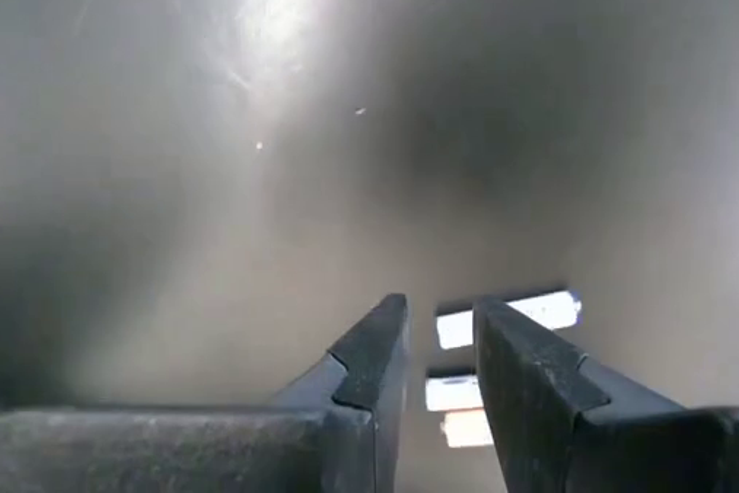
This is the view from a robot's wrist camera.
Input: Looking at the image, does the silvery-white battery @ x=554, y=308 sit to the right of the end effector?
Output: yep
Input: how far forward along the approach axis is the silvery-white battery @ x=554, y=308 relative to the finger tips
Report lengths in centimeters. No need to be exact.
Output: 3 cm
